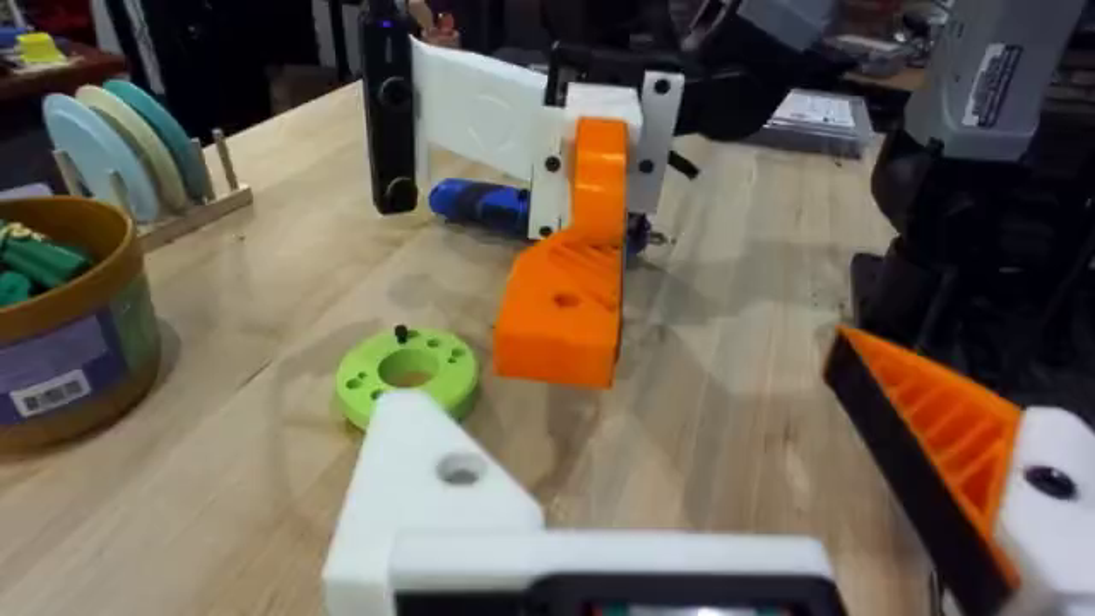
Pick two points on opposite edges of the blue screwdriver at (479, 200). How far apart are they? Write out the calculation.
Actual size ≈ 4.1 cm
Edge pixels: (476, 225), (483, 181)
Apparent size = sqrt((483 - 476)^2 + (225 - 181)^2) = 45 px
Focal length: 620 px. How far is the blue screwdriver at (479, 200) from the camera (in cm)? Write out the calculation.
Depth = focal length * actual size / apparent size = 620 * 4.1 / 45 = 56.5 cm
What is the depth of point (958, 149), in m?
0.369
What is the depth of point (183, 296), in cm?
47.8
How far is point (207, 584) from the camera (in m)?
0.293
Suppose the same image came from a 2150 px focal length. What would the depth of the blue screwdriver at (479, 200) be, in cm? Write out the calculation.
Depth = focal length * actual size / apparent size = 2150 * 4.1 / 45 = 195.9 cm
